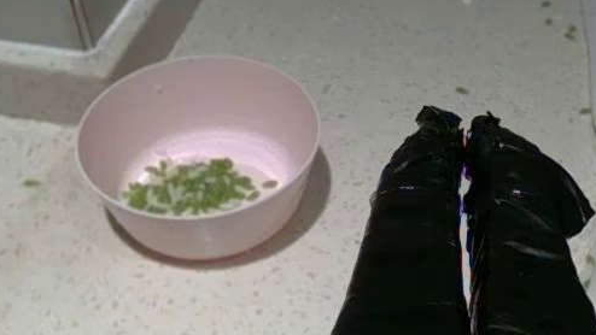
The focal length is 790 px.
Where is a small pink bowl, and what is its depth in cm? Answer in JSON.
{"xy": [199, 107], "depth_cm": 44.0}
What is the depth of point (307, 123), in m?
0.41
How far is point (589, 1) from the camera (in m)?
0.56
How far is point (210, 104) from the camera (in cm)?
44.0
